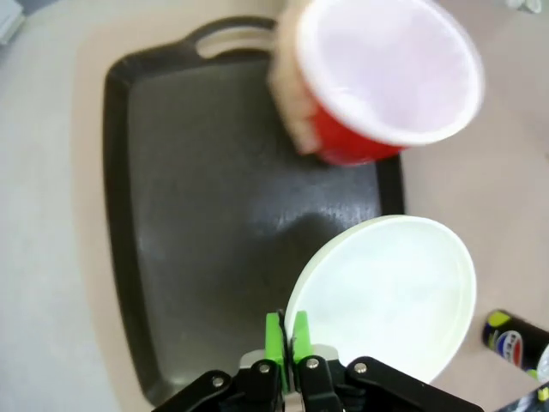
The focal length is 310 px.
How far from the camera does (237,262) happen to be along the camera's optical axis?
0.296m

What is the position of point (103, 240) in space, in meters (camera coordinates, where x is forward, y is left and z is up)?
(0.297, 0.182, -0.032)

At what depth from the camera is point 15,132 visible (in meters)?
0.306

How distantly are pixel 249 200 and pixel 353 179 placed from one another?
0.103 meters

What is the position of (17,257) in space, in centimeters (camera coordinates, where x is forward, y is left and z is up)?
(30.8, 33.9, -6.2)

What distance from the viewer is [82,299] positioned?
30.5cm

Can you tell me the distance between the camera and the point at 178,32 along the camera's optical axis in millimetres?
299

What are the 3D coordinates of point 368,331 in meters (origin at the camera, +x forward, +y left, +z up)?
(0.151, -0.050, -0.064)

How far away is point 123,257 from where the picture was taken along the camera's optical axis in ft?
0.930

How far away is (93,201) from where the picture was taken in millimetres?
299

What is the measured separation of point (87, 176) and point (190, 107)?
0.138 m

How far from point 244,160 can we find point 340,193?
97 millimetres

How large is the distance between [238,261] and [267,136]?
124mm

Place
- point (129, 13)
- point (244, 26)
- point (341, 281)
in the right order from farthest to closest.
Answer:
point (129, 13) → point (244, 26) → point (341, 281)

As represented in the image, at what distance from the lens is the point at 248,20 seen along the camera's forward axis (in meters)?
0.268

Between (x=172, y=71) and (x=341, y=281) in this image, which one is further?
(x=172, y=71)

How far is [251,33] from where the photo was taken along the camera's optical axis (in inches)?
11.46

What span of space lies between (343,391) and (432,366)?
80 mm

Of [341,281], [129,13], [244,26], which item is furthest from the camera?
[129,13]

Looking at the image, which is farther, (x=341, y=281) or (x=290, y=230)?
(x=290, y=230)

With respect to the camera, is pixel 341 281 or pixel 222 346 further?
pixel 222 346

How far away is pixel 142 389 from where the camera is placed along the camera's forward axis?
277 millimetres

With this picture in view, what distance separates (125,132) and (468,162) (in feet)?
1.227
